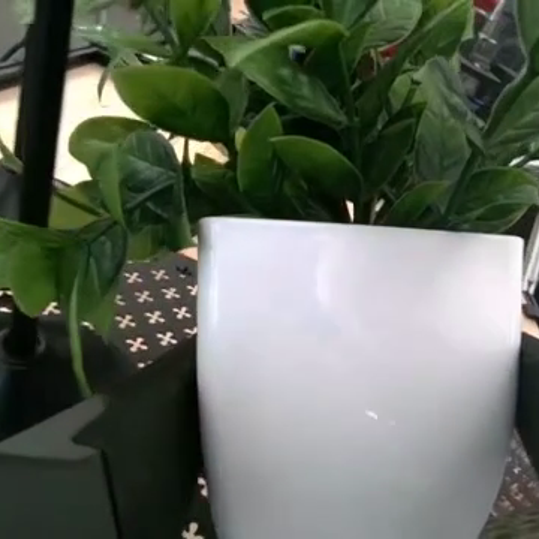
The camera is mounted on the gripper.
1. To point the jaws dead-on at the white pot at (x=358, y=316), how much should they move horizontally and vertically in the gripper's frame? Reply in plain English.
Relative to where the gripper currently aims, the white pot lies 4 millimetres to the left and 23 millimetres up.
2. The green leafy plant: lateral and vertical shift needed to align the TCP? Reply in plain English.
Relative to where the gripper currently aims, the green leafy plant lies 5 millimetres to the left and 49 millimetres up.
